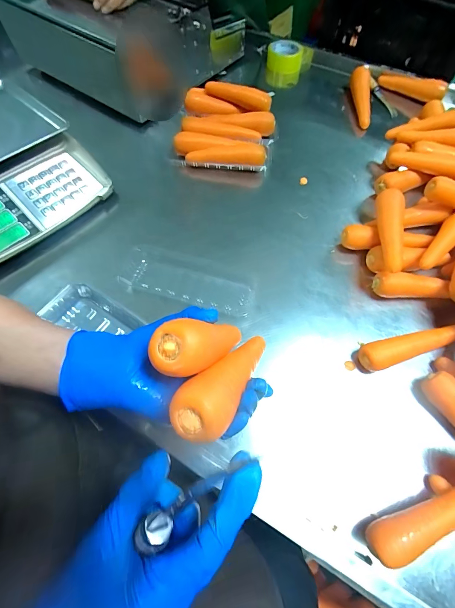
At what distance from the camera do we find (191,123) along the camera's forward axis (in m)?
0.692

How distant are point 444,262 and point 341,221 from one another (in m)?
0.200

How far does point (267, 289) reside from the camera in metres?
0.528

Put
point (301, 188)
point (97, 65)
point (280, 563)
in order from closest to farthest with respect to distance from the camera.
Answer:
point (280, 563)
point (301, 188)
point (97, 65)

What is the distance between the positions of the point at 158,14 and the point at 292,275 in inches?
24.32

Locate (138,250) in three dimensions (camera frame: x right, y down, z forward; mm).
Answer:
(-166, -100, 557)

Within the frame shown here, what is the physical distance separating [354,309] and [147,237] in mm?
405

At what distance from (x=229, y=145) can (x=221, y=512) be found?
695 millimetres

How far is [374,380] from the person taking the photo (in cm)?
47.2

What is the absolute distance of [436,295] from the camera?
1.680ft

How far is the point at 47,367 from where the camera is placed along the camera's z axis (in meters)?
0.256

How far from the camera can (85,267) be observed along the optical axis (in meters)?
0.547

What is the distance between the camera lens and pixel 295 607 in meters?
0.371

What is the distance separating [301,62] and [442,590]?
1156mm

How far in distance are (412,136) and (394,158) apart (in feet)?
0.297

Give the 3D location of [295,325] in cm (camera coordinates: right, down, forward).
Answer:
(11.4, 3.6, 49.5)

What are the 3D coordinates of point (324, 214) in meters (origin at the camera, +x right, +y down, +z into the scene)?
(0.204, -0.189, 0.626)

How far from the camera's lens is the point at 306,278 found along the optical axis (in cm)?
54.1

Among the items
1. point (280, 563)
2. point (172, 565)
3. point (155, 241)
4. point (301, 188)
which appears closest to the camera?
point (172, 565)

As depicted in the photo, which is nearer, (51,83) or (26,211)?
(26,211)

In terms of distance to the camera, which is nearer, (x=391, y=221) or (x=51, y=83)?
(x=391, y=221)

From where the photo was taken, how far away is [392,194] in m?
0.540
